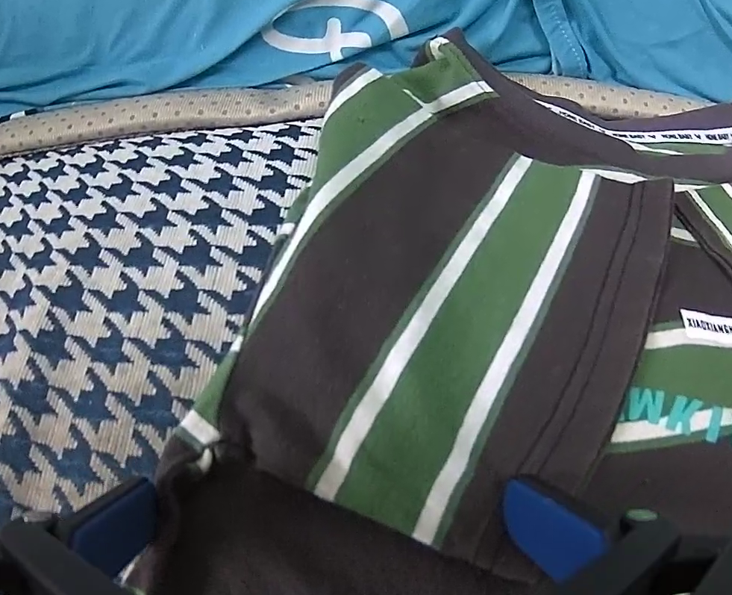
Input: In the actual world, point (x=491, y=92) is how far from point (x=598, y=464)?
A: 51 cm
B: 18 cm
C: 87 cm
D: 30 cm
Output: B
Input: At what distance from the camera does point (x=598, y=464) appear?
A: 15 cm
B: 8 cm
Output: A
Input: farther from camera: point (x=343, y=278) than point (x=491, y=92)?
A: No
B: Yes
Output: A
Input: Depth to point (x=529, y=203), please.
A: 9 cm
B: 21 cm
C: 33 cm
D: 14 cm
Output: B
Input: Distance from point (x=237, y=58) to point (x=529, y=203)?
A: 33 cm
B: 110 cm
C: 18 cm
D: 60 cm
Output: C
